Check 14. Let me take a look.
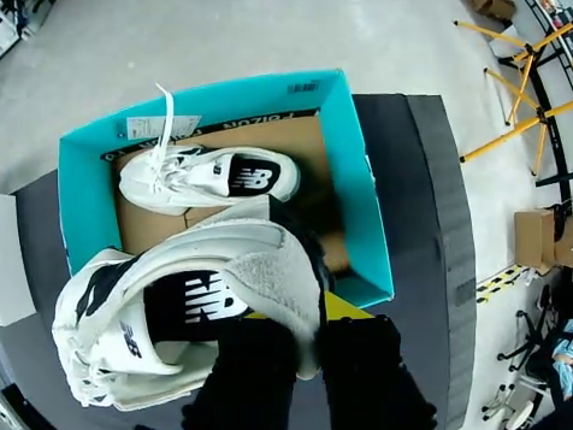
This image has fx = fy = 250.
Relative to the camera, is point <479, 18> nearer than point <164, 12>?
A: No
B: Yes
A
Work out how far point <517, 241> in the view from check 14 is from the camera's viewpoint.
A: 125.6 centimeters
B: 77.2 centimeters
A
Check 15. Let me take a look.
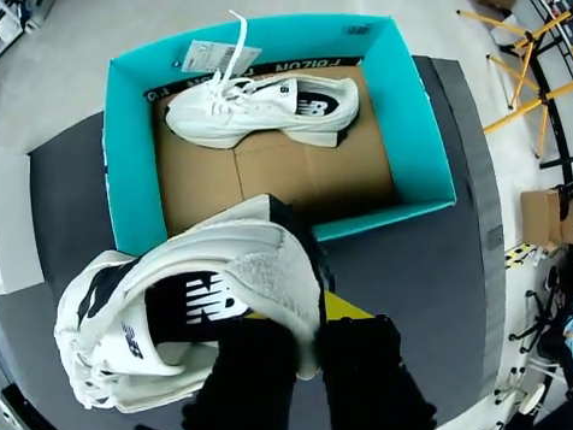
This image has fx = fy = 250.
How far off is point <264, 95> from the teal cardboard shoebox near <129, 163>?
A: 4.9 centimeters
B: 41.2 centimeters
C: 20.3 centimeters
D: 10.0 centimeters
C
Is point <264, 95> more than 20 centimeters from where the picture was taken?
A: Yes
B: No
A
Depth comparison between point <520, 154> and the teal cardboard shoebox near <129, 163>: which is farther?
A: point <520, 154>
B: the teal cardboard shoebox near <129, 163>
A
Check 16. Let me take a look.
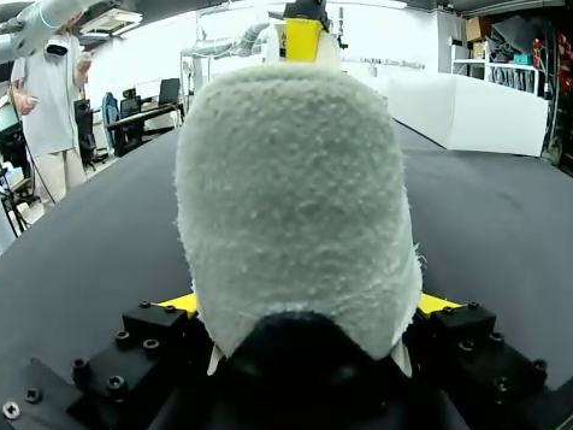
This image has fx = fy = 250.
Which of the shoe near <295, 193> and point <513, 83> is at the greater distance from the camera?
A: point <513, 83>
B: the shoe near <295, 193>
A
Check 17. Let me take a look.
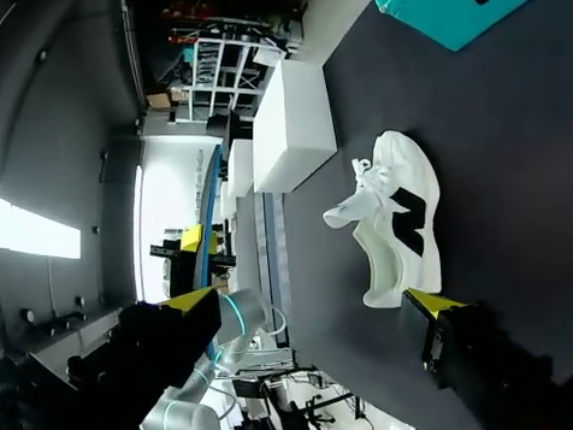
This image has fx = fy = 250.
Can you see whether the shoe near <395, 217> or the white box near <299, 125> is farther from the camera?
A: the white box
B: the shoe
A
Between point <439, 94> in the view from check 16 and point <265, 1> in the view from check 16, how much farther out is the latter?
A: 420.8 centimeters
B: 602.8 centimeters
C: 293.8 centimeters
C
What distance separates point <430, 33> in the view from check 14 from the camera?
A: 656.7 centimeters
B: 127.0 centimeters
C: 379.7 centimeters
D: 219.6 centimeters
B
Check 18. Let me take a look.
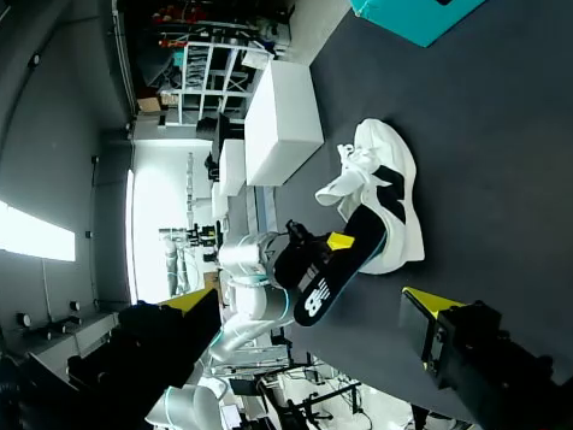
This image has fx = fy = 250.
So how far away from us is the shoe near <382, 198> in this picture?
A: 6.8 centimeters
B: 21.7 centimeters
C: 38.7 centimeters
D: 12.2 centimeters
C
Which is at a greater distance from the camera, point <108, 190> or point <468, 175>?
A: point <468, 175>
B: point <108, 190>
B
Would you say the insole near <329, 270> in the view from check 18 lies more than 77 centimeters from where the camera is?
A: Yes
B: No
B
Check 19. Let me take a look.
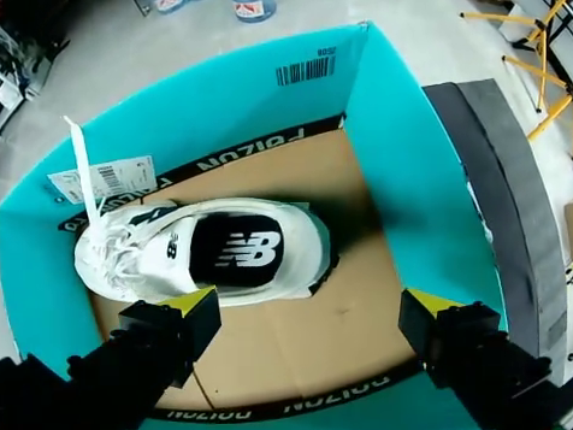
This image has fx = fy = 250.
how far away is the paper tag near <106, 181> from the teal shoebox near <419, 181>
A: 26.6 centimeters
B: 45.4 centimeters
A
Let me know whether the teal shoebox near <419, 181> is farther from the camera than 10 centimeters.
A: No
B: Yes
B
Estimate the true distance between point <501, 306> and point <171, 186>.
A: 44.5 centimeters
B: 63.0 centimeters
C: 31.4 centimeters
C
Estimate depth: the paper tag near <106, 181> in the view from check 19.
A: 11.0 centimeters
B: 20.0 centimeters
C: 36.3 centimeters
B
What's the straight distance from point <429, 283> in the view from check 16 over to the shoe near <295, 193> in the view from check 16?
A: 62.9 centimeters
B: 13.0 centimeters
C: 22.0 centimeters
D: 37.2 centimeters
B
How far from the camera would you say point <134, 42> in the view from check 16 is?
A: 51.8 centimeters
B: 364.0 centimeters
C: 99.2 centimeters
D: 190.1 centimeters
B
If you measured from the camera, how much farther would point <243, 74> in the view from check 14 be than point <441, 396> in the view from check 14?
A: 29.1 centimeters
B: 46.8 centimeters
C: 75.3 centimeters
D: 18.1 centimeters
C
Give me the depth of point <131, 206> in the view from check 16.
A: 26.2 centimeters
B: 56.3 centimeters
A
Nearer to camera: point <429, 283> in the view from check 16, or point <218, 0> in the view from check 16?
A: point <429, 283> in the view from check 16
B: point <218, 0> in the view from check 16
A
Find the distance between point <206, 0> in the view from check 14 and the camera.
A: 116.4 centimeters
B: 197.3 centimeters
A
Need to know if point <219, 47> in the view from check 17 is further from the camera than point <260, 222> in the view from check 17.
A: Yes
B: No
A
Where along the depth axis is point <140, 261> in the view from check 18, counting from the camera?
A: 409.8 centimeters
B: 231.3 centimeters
A
